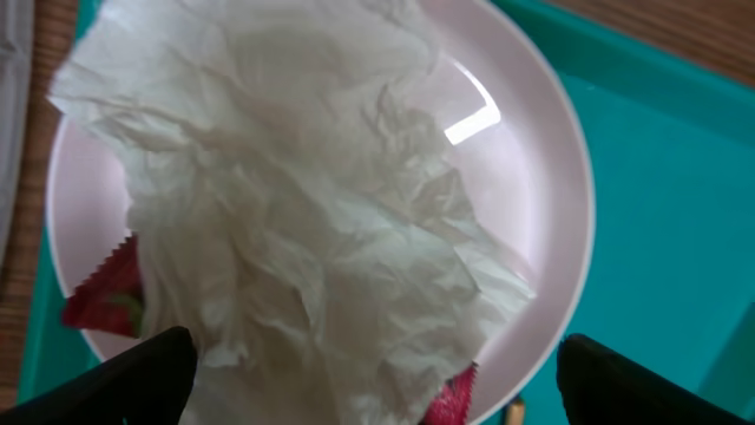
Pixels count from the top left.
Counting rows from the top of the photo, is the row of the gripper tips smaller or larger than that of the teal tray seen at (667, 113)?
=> larger
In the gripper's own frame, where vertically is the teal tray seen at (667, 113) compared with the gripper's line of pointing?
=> 4.1 centimetres up
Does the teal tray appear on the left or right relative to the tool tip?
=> right
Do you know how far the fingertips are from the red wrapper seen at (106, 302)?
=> 7.5 centimetres
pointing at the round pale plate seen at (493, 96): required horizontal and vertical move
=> 4.3 centimetres to the right, 4.9 centimetres up
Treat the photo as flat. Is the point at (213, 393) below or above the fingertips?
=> below
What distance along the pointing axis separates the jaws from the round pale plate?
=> 7.5 centimetres
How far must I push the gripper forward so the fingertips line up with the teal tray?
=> 8.6 centimetres
